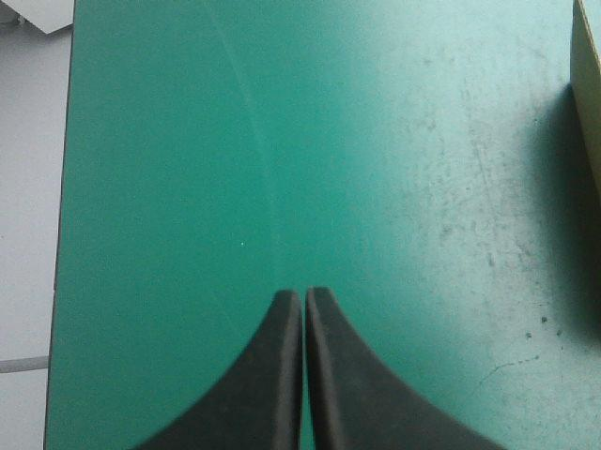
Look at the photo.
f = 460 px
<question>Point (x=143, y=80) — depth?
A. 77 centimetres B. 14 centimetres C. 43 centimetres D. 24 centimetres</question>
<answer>C. 43 centimetres</answer>
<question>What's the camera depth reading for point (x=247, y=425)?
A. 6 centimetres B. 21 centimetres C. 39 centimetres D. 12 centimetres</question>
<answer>A. 6 centimetres</answer>
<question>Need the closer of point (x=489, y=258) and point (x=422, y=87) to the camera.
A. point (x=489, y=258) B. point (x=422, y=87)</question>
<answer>A. point (x=489, y=258)</answer>
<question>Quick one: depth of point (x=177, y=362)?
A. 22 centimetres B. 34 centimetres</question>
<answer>B. 34 centimetres</answer>
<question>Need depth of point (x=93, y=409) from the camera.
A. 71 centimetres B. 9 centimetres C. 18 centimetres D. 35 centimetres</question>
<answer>D. 35 centimetres</answer>
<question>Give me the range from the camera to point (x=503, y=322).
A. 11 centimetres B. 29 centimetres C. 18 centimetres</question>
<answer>B. 29 centimetres</answer>
